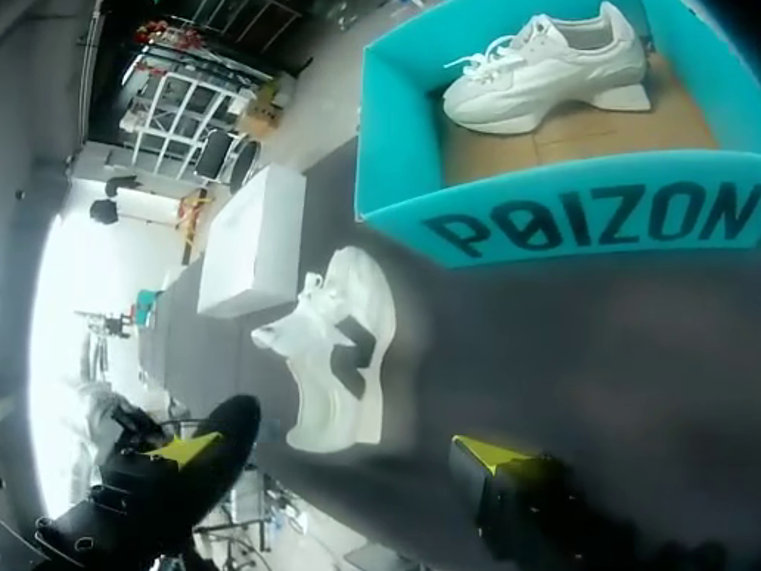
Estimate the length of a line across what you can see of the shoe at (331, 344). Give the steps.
Real size ≈ 24.6 cm
Edge pixels: (308, 274), (364, 442)
Size in pixels = √((364 − 308)² + (442 − 274)²) = 177 px
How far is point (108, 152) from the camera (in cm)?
340.5
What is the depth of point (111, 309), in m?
3.616
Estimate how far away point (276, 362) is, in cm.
64.9
